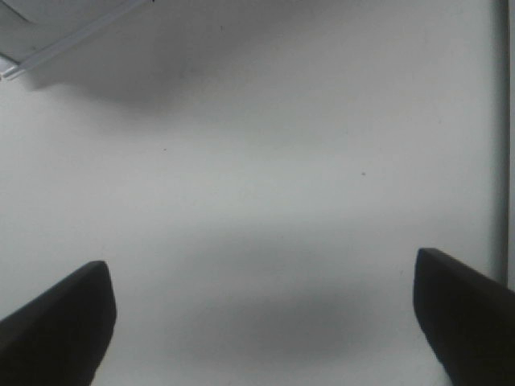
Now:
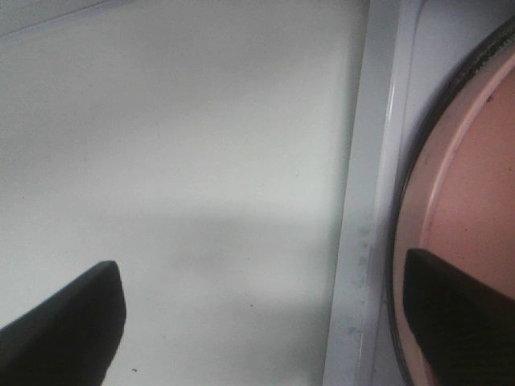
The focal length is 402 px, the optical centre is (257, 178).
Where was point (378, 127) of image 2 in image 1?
out of view
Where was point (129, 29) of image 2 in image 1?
out of view
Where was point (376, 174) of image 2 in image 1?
out of view
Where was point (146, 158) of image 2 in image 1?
[350, 34]
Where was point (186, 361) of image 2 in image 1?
[390, 185]
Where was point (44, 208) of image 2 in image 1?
[287, 76]
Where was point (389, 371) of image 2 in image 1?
out of view
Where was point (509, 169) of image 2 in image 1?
out of view
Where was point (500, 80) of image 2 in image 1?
out of view
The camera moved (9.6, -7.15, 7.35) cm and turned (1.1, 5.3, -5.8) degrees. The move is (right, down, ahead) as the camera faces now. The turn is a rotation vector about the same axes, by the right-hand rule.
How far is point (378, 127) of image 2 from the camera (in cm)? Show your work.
Match in image 1: out of view, so can't triangulate
Depth by eye ~ 17.2 cm
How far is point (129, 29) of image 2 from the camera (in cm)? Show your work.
Match in image 1: out of view, so can't triangulate
Depth by eye ~ 18.4 cm
